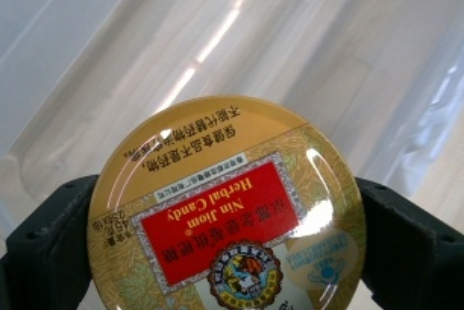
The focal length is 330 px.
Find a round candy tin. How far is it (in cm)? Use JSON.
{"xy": [228, 221], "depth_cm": 7.6}
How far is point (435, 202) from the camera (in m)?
0.221
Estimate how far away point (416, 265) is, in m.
0.069
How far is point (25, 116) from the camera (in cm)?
23.4
